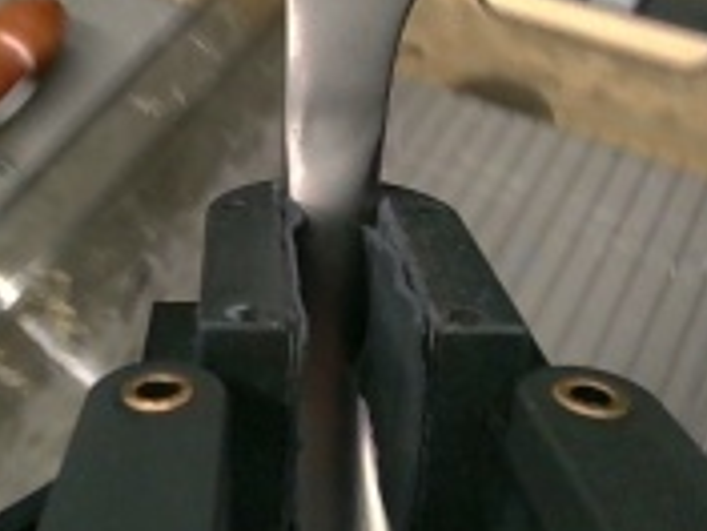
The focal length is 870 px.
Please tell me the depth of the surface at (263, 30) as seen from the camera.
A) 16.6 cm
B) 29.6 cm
B
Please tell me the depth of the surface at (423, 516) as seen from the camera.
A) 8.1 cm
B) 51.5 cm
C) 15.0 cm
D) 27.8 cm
A
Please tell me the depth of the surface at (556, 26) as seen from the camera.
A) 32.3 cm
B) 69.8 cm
A
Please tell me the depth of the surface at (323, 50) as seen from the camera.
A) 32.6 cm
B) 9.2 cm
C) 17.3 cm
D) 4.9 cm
B
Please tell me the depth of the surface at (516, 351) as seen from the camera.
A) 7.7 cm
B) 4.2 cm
A
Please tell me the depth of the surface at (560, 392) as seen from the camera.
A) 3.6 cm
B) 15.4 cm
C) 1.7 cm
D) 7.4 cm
D
